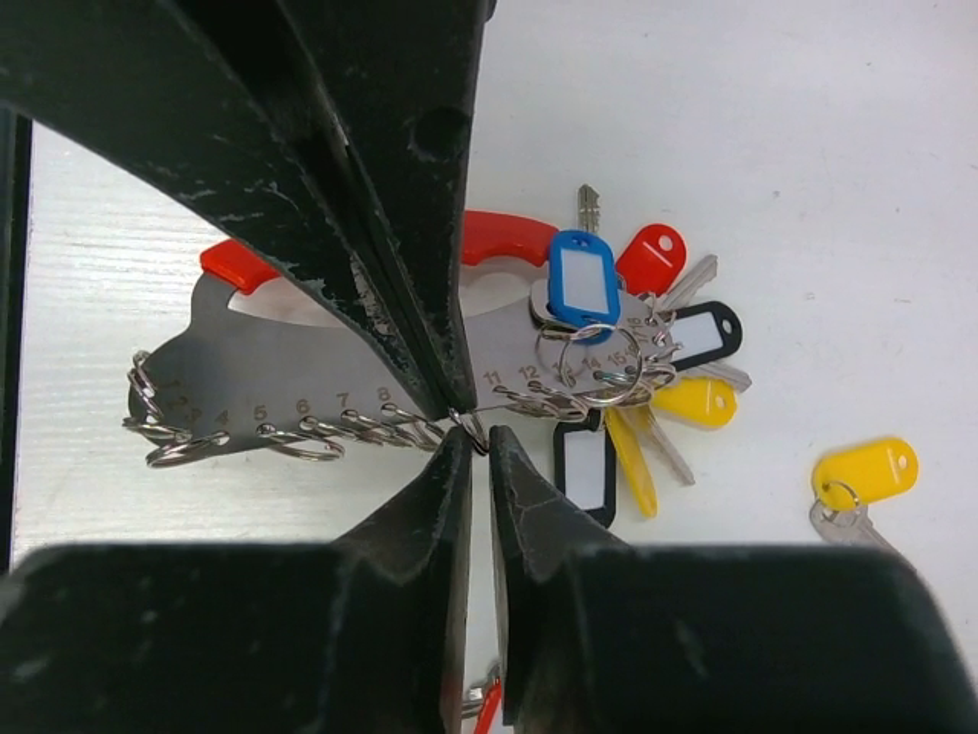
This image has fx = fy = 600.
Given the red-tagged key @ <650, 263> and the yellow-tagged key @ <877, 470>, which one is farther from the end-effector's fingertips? the yellow-tagged key
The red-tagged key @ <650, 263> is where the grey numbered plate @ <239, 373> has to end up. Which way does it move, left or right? right
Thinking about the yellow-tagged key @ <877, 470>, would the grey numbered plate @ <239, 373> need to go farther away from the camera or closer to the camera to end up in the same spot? farther
